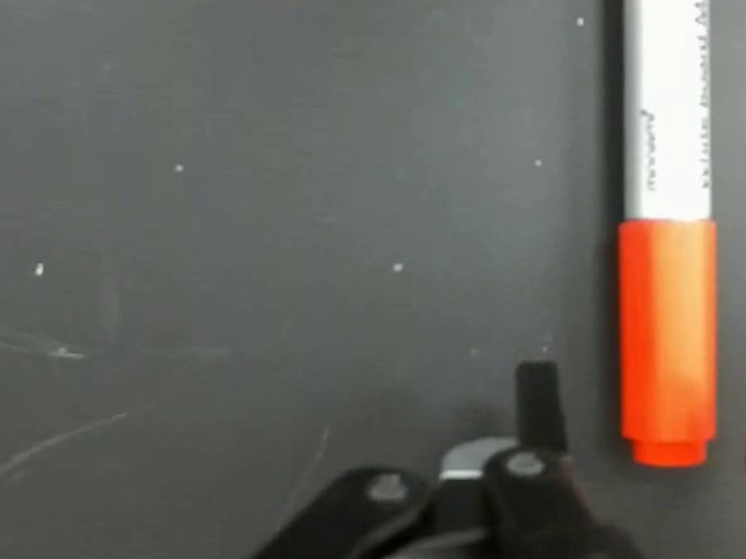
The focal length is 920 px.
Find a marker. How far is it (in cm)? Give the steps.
Pixel: (668, 228)
Opposite edges: (626, 167), (710, 165)
Apparent size = sqrt((710 - 626)**2 + (167 - 165)**2) = 84 px
Actual size ~ 1.7 cm
Distance = focal length * actual size / apparent size = 920 * 1.7 / 84 = 18.6 cm
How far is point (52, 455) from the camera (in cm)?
18.3
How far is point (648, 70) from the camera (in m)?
0.183
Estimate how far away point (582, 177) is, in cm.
19.2
